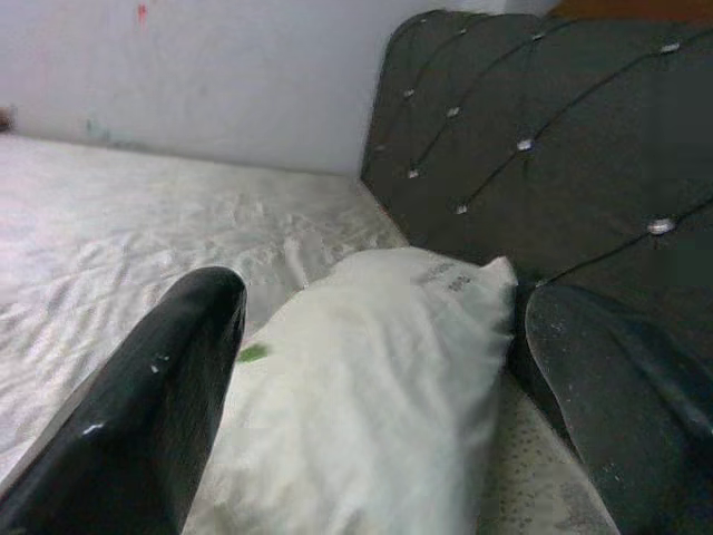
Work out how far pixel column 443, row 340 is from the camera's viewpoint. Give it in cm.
55.7 cm
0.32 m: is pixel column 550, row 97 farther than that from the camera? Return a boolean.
True
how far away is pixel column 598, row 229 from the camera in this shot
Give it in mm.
635 mm
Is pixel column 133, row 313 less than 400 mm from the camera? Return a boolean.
False
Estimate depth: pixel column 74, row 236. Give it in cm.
89.8 cm
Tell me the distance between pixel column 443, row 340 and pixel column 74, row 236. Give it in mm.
768 mm
